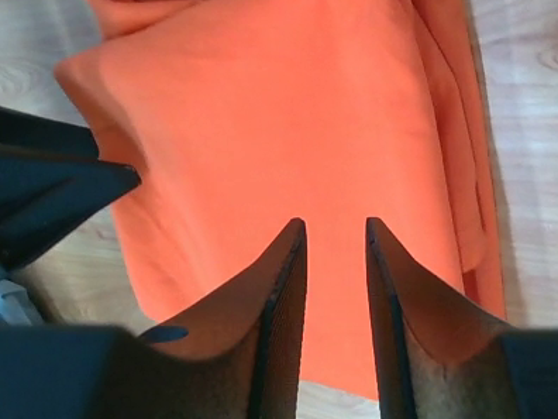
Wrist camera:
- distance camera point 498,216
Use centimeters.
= 22.5
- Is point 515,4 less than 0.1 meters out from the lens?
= No
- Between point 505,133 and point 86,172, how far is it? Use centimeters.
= 20.6
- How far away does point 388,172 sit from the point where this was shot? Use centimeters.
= 21.6
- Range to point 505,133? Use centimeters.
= 20.6
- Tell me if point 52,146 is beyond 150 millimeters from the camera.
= Yes
